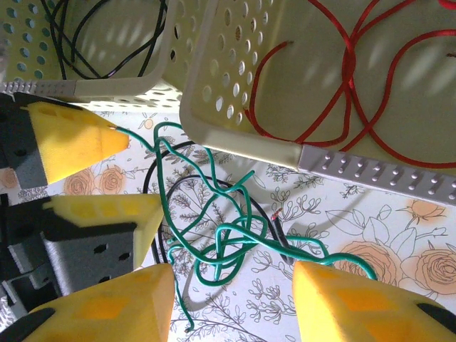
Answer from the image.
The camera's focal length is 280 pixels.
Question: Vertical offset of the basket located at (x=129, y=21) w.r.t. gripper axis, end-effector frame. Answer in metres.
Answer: up: 0.090

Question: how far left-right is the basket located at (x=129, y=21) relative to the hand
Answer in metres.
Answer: left: 0.098

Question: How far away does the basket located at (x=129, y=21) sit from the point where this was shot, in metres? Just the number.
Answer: 0.269

